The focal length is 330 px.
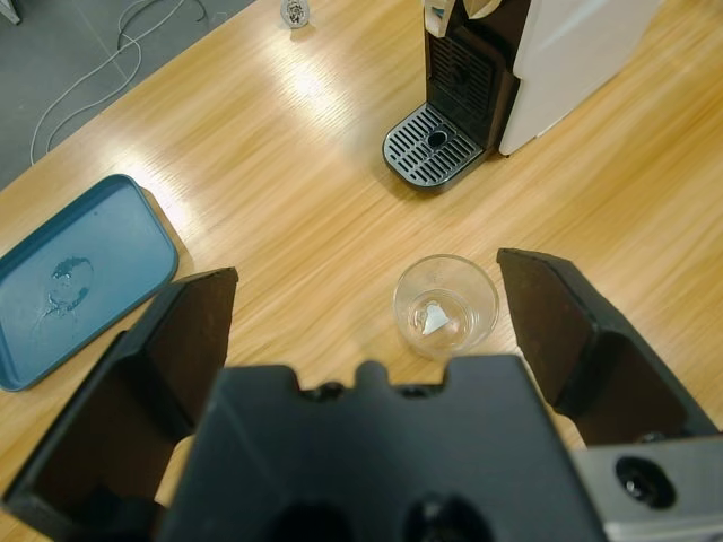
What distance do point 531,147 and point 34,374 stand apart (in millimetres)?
579

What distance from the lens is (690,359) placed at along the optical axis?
273 mm

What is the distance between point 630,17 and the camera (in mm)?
269

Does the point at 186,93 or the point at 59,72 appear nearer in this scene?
the point at 186,93

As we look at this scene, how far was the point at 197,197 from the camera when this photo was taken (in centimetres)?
38.5

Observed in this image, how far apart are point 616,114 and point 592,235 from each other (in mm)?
141

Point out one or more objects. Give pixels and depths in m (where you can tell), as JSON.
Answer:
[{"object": "dark blue tray", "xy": [79, 277], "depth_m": 0.376}, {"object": "clear glass tumbler", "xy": [446, 306]}]

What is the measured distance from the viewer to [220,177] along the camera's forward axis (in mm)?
388

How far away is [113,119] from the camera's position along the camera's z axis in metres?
0.436

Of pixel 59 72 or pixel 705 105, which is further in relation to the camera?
pixel 59 72

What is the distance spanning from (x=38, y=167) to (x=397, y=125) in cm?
47.6

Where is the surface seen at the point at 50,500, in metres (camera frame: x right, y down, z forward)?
(-0.051, 0.033, 0.051)

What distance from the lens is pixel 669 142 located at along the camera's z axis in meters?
0.325

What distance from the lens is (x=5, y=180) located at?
1502 mm

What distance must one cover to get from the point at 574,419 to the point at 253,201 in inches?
14.37

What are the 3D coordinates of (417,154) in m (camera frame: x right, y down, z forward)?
(0.048, -0.137, 0.332)

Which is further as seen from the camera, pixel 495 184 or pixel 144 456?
pixel 495 184

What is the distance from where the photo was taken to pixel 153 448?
3.07 inches
